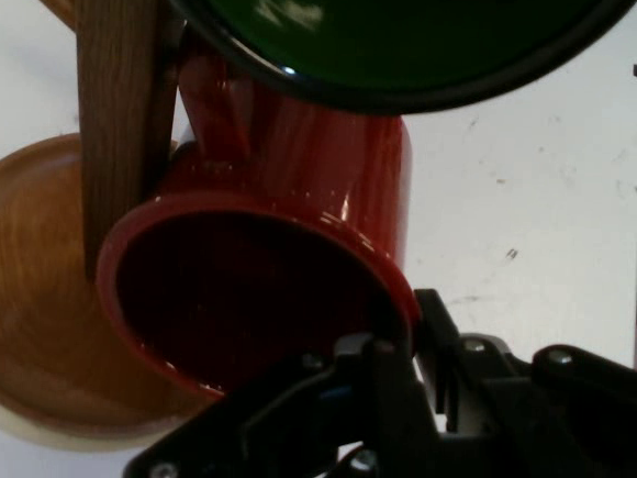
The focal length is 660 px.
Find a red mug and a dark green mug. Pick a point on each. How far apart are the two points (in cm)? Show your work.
Red mug: at (255, 260), depth ≈ 23.5 cm
Dark green mug: at (375, 32), depth ≈ 12.9 cm
Gap across the image ≈ 5.9 cm
Depth gap = 23.5 - 12.9 = 10.6 cm
Distance = √(gap across the image² + depth gap²) = √(5.9² + 10.6²) = 12.1 cm
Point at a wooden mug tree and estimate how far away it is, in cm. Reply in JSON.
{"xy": [20, 323], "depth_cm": 26.9}
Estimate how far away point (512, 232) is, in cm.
36.7
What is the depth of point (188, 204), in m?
0.161
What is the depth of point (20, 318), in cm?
27.0
